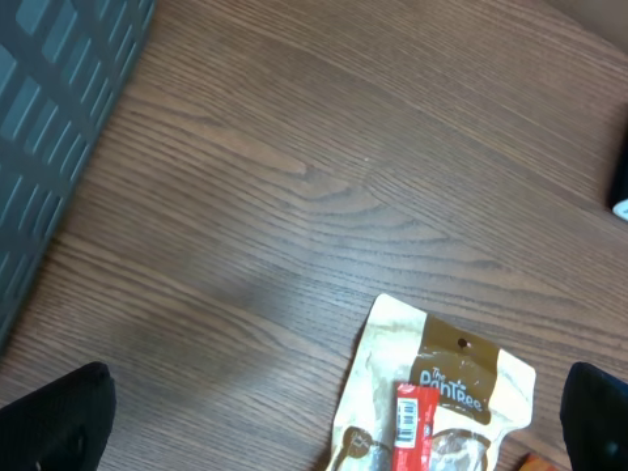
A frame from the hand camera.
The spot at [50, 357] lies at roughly 0.29 meters from the camera.
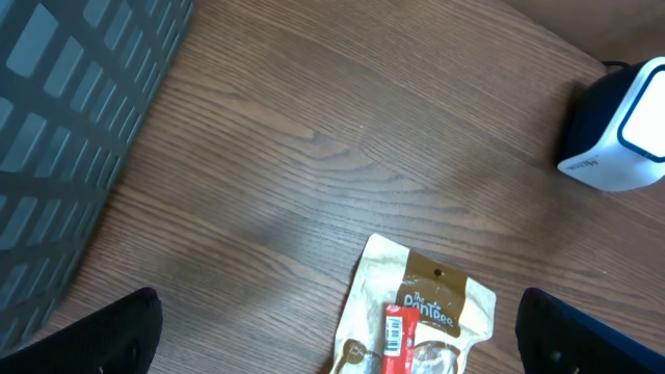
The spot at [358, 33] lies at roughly 0.36 meters from the camera.
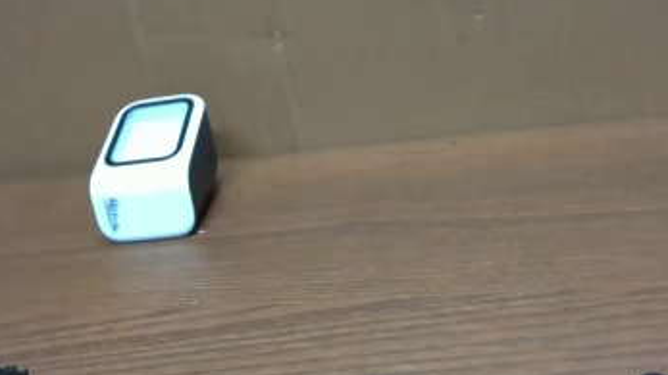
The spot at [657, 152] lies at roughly 0.52 meters from the camera.
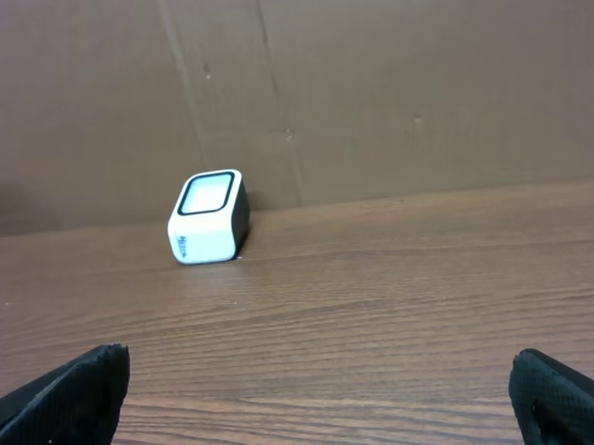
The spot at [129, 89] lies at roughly 0.63 meters from the camera.
